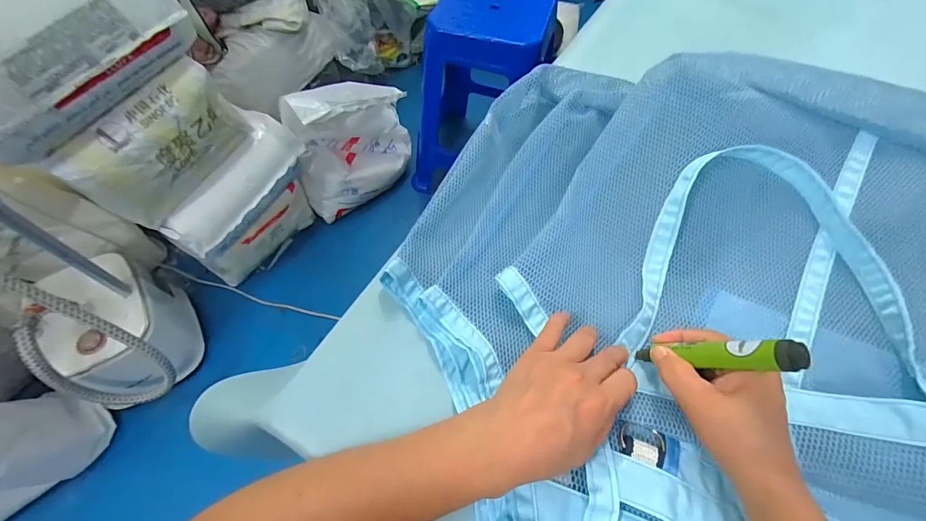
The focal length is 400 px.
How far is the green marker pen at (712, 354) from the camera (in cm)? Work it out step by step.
Edges: (634, 355), (811, 356)
Actual size across the line of sight ≈ 12.3 cm
Size in the image = √((811 − 634)² + (356 − 355)²) = 177 px
Depth = focal length × actual size / size in the image = 400 × 12.3 / 177 = 27.8 cm
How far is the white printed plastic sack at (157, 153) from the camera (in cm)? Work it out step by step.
Edges: (66, 184), (208, 73)
Actual size across the line of sight ≈ 36.7 cm
Size in the image = √((208 − 66)² + (184 − 73)²) = 180 px
Depth = focal length × actual size / size in the image = 400 × 36.7 / 180 = 81.6 cm
